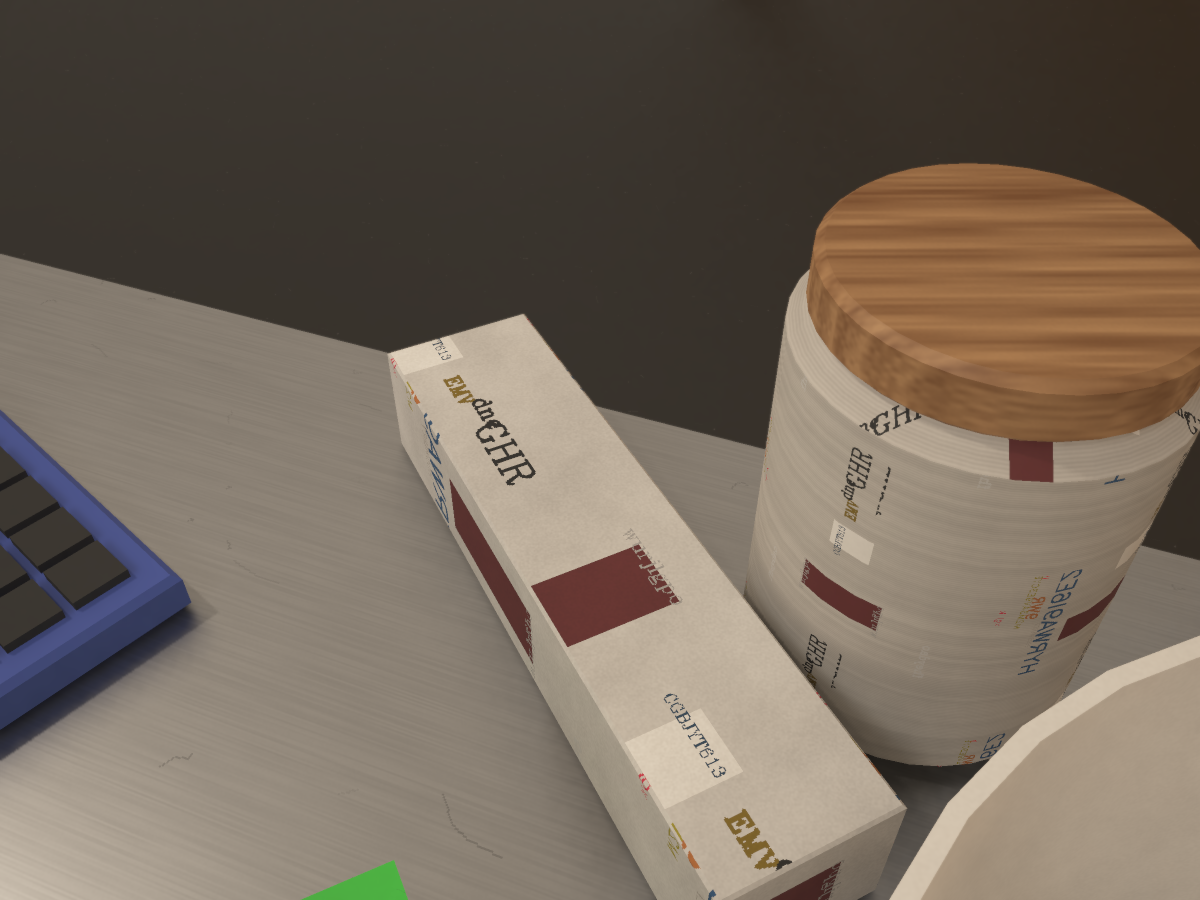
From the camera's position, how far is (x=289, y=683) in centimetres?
29.2

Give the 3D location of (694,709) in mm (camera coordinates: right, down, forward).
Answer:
(21, 57, 242)

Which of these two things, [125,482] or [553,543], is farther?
[125,482]

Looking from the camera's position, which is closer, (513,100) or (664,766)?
(664,766)

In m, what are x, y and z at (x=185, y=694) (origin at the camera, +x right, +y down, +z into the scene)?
(-0.109, 0.064, 0.289)

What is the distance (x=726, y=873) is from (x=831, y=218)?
5.29 inches

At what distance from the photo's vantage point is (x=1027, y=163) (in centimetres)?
229.9

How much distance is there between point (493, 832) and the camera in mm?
262

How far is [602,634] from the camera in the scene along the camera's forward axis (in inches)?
10.11

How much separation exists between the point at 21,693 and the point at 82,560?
0.039 m

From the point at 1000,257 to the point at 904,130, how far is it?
2.355m

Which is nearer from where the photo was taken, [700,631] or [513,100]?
[700,631]

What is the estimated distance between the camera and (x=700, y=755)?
0.234 m

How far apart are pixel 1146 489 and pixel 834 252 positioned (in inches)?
2.97

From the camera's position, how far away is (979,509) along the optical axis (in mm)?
209

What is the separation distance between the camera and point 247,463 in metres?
0.353

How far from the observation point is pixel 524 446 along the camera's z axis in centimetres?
30.3
